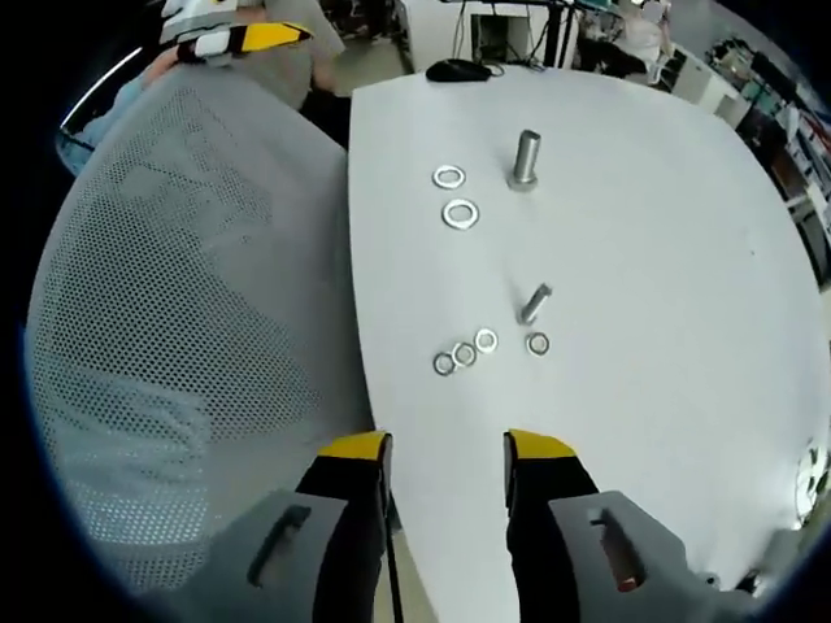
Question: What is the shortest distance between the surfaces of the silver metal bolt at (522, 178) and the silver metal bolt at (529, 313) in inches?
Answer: 5.2 in

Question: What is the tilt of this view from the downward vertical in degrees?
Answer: 20 degrees

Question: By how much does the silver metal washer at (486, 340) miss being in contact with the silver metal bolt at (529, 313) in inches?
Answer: 0.9 in

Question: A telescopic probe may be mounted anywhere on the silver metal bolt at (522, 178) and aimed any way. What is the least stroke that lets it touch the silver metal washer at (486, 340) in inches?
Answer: 5.9 in

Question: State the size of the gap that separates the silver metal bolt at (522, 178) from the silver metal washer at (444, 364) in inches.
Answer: 7.0 in

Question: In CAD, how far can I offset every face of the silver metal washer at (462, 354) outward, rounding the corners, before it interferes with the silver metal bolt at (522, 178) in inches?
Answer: 6.5 in

